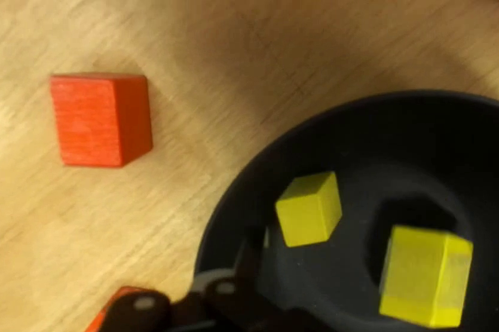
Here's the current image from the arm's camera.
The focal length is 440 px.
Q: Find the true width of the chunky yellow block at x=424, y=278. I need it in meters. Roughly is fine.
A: 0.04 meters
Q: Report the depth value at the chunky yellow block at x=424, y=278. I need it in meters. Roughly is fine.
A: 0.19 meters
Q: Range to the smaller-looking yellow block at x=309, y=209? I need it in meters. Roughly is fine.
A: 0.19 meters
